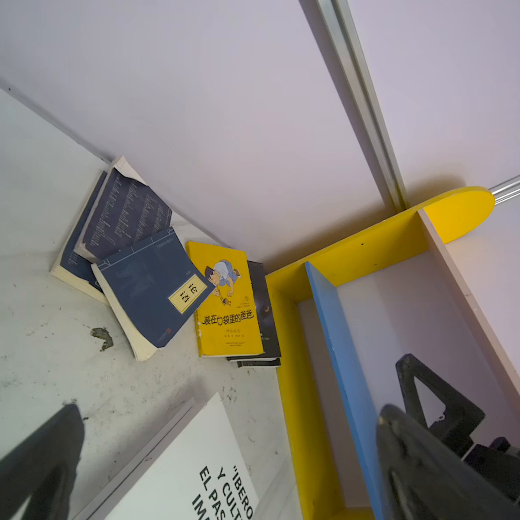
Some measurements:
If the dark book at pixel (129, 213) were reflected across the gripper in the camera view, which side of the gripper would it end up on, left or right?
right
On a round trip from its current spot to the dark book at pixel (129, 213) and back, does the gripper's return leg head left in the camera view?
no
